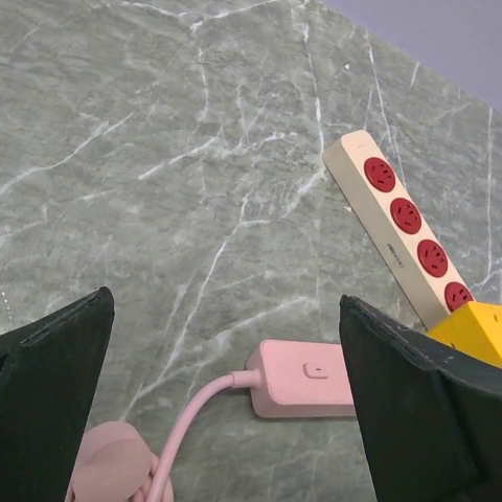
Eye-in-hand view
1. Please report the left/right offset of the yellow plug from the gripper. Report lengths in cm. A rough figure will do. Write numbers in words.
Seventeen centimetres right
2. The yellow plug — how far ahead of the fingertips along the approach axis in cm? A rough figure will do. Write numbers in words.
Six centimetres
